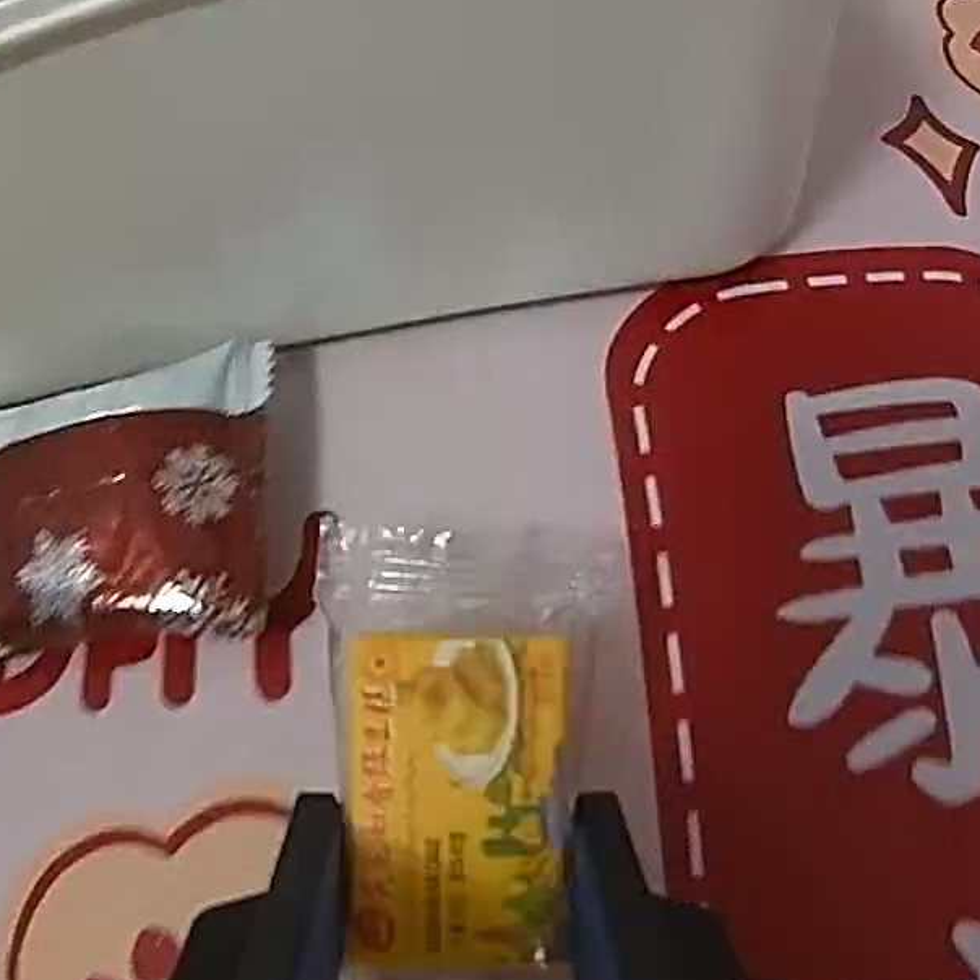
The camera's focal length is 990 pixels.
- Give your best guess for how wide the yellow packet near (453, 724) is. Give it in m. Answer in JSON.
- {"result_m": 0.025}
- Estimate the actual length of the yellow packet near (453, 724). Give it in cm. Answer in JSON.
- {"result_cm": 4.0}
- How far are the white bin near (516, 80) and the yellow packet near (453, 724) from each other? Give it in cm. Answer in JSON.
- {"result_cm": 8.3}
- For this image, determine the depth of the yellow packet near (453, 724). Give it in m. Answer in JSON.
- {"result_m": 0.115}
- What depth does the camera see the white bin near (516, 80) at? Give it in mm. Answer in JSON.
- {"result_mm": 120}
